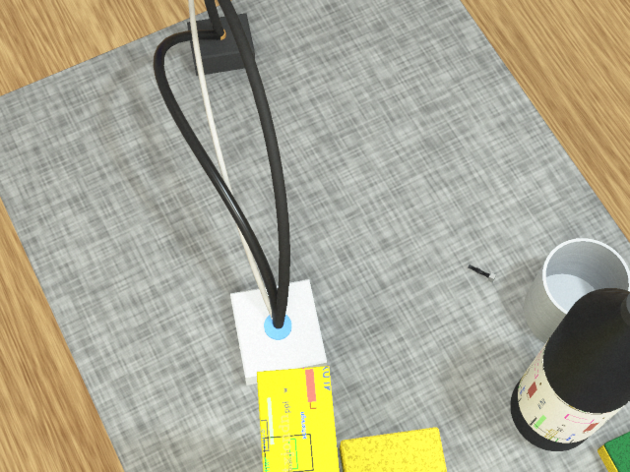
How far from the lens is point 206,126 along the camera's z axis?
3.956ft

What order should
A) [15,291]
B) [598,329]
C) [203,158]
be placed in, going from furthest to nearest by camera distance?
[15,291] > [203,158] > [598,329]

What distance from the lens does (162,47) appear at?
1.084 m

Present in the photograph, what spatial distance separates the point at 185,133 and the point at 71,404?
1038mm

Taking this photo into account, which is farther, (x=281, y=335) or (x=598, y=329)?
(x=281, y=335)

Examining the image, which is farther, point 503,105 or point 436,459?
point 503,105

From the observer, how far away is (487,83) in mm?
1237

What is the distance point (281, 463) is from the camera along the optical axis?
751mm

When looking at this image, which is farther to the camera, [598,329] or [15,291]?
[15,291]

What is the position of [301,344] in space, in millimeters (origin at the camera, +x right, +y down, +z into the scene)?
(-13, 110, 1069)

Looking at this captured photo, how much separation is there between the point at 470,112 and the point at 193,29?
1.157ft

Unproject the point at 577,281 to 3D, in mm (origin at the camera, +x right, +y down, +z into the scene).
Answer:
(282, 49, 1133)

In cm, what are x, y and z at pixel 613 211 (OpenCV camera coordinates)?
(59.3, -4.8, 208.9)

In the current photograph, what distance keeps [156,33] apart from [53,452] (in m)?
0.924

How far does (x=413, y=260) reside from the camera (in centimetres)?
114.4

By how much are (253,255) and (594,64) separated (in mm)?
1421

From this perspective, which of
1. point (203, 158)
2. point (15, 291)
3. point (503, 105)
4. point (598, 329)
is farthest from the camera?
point (15, 291)

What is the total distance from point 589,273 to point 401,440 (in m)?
0.274

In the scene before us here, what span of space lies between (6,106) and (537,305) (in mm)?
637

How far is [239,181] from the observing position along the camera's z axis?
117.8 cm

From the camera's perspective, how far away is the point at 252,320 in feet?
3.540

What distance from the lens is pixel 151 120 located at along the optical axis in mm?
1207

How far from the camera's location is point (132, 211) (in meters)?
1.161
